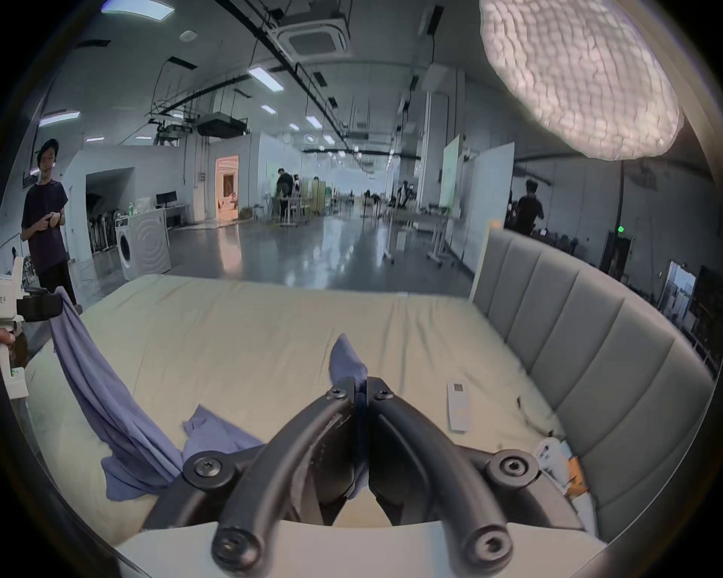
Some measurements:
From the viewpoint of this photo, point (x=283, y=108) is 497 cm away.
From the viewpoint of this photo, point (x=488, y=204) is 235 cm away.
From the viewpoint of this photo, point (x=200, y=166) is 509 cm away.
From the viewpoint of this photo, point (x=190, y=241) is 372 cm away.
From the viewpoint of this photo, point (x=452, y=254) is 376 cm away.
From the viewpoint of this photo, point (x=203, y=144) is 483 cm away.
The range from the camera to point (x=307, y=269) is 258 cm.
